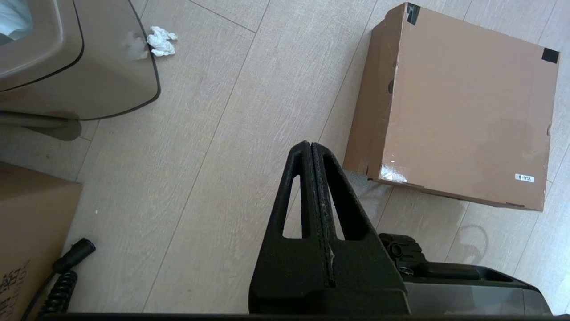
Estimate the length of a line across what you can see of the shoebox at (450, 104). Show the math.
True size ~ 35.2 cm
Edge pixels: (360, 85), (550, 127)
Size in pixels = sqrt((550 - 360)**2 + (127 - 85)**2) = 195 px
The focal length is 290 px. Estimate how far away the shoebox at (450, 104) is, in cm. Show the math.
Distance from the camera = focal length * true size / size in pixels = 290 * 35.2 / 195 = 52.3 cm
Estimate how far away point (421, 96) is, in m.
0.48
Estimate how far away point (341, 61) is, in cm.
59.3
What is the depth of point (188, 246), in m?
0.58
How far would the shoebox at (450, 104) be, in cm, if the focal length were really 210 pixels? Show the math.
Distance from the camera = focal length * true size / size in pixels = 210 * 35.2 / 195 = 37.9 cm
